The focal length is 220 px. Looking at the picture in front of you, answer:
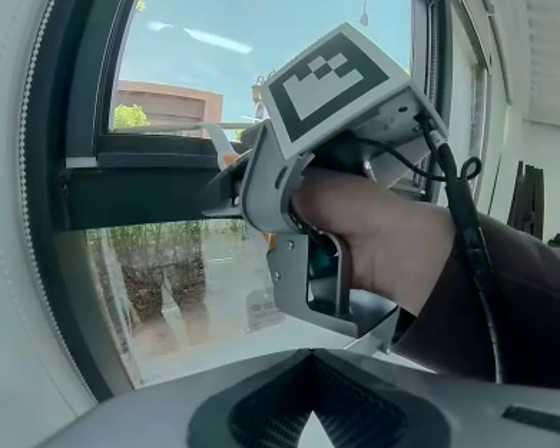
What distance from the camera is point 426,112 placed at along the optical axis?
0.111 m

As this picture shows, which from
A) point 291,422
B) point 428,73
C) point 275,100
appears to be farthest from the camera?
point 428,73

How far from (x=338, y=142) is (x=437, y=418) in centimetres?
13.6

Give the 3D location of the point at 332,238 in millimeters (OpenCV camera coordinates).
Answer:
(31, 8, 123)

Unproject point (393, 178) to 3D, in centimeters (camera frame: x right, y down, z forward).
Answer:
(8.5, -3.7, 15.2)

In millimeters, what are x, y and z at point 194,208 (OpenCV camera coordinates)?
(-113, -22, 282)

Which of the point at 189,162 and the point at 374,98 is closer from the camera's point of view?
the point at 374,98

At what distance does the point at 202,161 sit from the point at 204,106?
12.1cm

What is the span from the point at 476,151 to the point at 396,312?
8.301 feet

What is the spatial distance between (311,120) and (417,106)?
66 millimetres

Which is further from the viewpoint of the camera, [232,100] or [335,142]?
[232,100]

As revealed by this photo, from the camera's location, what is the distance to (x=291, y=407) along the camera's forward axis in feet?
0.206

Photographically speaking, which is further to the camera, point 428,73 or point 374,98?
point 428,73

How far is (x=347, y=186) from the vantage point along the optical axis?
0.407ft

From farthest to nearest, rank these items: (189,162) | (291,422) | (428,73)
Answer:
(428,73) → (189,162) → (291,422)

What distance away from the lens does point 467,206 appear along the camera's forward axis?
0.311 feet

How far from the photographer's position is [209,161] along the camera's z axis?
26.9 cm

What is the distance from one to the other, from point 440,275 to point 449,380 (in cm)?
7.3

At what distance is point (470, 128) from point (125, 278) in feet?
8.939

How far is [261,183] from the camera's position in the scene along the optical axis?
0.127 metres

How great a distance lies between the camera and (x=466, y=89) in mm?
1416

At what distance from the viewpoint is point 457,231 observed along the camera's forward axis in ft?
0.320

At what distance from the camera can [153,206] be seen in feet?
0.829
